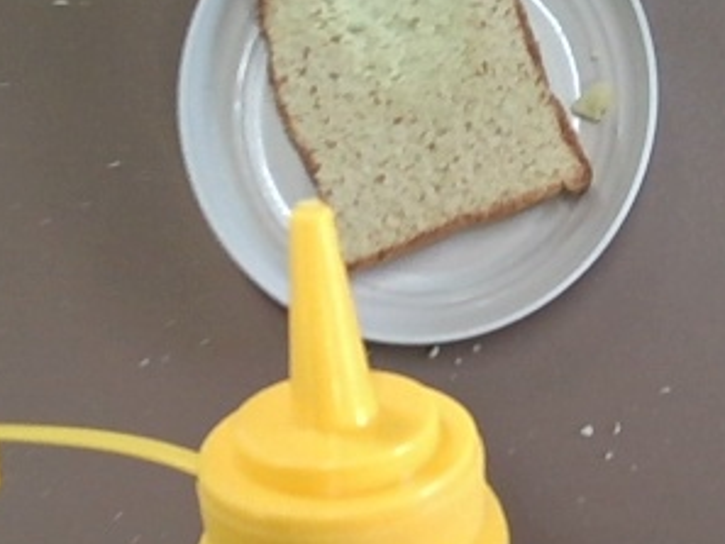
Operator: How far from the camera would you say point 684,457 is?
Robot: 396 millimetres
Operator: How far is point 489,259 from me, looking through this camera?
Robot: 406 millimetres
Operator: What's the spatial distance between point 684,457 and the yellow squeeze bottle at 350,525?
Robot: 323 millimetres
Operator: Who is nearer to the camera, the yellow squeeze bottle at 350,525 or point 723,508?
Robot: The yellow squeeze bottle at 350,525
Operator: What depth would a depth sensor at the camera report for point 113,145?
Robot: 449 millimetres
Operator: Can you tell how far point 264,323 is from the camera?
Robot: 434 millimetres
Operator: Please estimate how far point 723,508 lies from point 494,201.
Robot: 167 millimetres
